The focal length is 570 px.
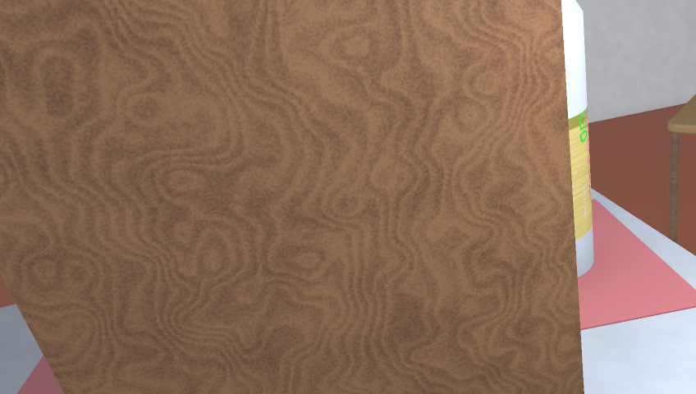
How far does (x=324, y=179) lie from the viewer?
28.4cm

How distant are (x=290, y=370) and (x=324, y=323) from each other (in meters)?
0.035

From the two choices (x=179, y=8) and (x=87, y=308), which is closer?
(x=179, y=8)

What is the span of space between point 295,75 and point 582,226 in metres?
0.351

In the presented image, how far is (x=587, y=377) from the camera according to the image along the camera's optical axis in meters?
0.419

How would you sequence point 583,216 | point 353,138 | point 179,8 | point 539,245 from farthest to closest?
point 583,216 → point 539,245 → point 353,138 → point 179,8

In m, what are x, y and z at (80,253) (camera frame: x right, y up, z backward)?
(-0.129, -0.027, -0.274)

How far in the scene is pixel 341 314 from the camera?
1.035 ft

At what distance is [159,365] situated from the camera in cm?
30.5

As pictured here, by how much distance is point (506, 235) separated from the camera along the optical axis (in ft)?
1.041

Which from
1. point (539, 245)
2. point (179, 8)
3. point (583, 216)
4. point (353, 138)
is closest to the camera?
point (179, 8)

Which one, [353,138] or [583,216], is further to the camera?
[583,216]

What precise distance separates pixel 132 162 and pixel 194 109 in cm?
3.8

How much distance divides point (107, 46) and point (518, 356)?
0.286m

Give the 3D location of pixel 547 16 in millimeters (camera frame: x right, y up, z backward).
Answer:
(97, 88, -276)

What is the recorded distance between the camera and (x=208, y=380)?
12.37 inches

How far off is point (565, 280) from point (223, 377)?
206 millimetres

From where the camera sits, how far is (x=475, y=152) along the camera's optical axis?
295 mm

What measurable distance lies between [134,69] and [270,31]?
0.203 ft

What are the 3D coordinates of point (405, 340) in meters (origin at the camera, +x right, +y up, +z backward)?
(0.034, -0.083, -0.330)

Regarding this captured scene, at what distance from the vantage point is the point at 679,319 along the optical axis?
17.82 inches

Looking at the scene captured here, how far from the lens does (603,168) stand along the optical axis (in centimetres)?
270.4
